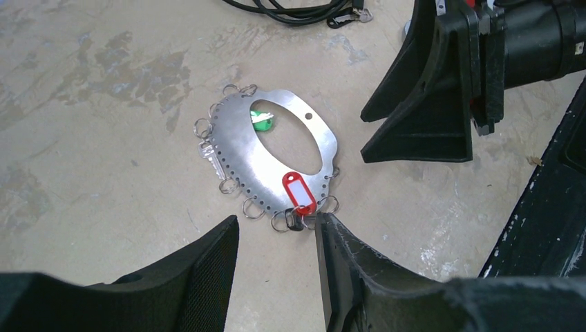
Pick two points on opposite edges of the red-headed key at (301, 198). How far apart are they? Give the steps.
True size ≈ 5.1 cm
Edge pixels: (289, 173), (310, 214)
Size in the image = √((310 - 289)² + (214 - 173)²) = 46 px
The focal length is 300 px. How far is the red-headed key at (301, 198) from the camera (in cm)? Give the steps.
Distance = focal length · true size / size in the image = 300 · 5.1 / 46 = 33.3 cm
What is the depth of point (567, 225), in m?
0.307
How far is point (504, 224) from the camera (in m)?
0.313
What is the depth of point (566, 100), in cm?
36.0
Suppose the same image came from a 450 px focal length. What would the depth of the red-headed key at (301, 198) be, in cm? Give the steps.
Distance = focal length · true size / size in the image = 450 · 5.1 / 46 = 49.9 cm
